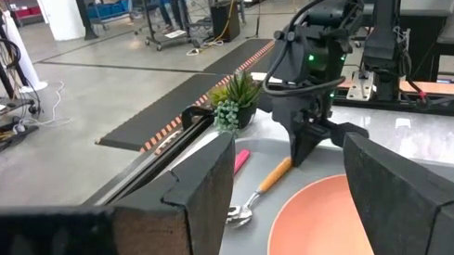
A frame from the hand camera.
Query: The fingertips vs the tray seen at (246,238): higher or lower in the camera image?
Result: higher
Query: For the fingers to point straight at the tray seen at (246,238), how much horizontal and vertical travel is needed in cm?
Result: 3.4 centimetres left, 29.2 centimetres down
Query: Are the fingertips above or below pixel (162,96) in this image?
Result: below
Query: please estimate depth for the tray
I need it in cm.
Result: 43.4 centimetres
